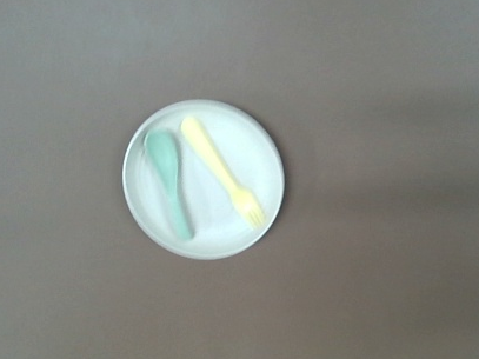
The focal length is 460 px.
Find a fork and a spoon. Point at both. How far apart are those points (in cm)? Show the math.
Fork: pixel (245, 204), depth ≈ 58.4 cm
Spoon: pixel (161, 151), depth ≈ 56.1 cm
Difference across the image ≈ 12.0 cm
Depth difference = 58.4 − 56.1 = 2.3 cm
Straight-line distance = √(difference across the image² + depth difference²) = √(12.0² + 2.3²) = 12.2 cm
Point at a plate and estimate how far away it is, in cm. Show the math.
Location: (248, 151)
Edges: (122, 180), (284, 180)
Size in the image = 284 − 122 = 162 px
Physical size ≈ 20.1 cm
Depth = focal length × physical size / size in the image = 460 × 20.1 / 162 = 57.1 cm
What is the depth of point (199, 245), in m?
0.604
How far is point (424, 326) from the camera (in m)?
0.640
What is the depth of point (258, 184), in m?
0.576
